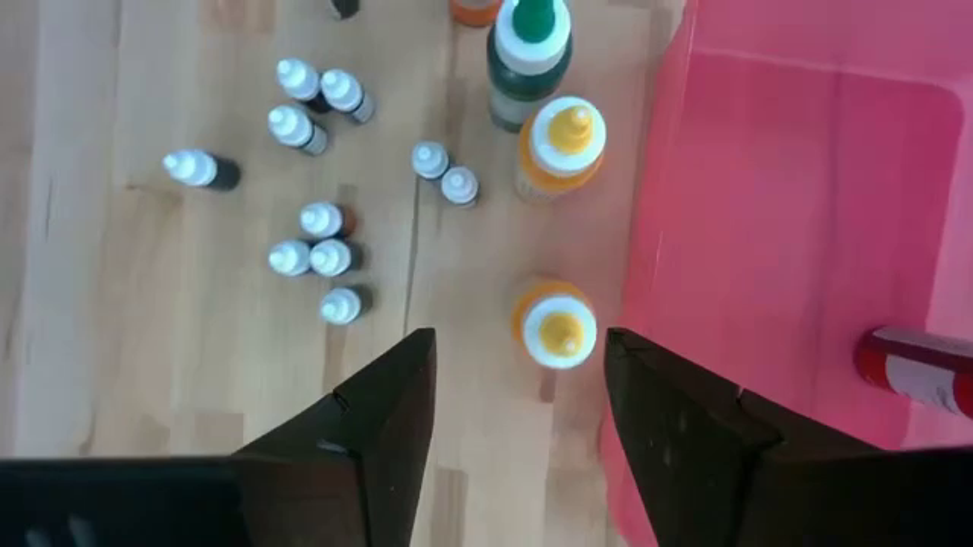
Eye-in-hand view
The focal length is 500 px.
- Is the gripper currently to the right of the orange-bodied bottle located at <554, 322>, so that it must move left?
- no
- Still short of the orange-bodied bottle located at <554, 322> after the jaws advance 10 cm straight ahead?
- no
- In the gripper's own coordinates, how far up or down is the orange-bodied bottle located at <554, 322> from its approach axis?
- 2.3 cm down
